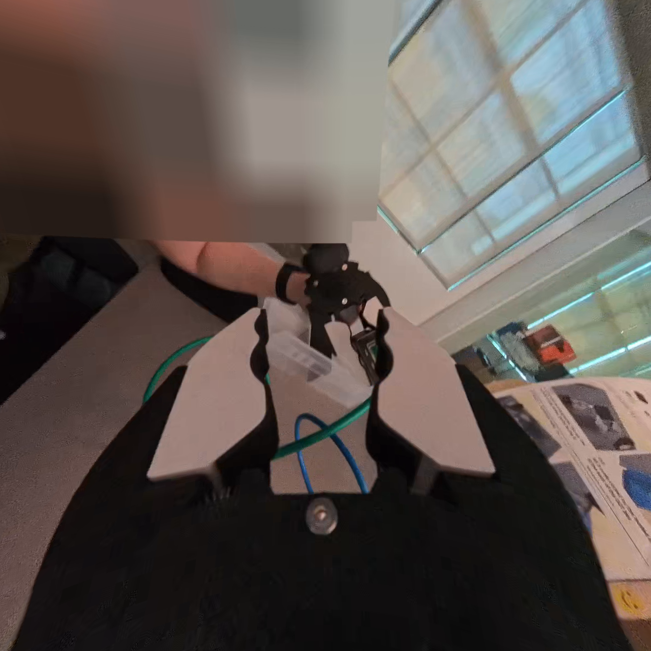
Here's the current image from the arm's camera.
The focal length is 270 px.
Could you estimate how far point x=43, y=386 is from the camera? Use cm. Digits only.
28.7

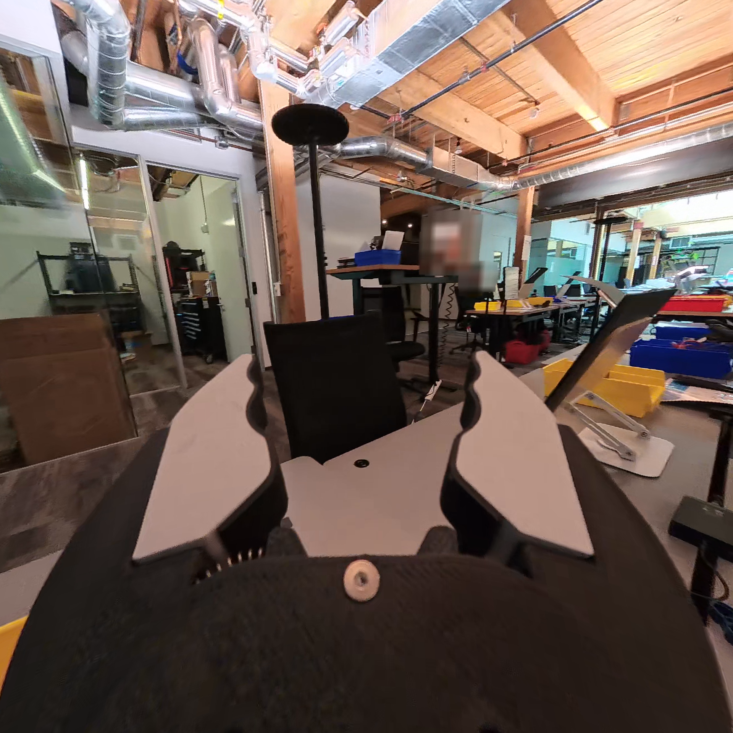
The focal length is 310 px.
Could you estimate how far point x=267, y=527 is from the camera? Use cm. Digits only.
7.2

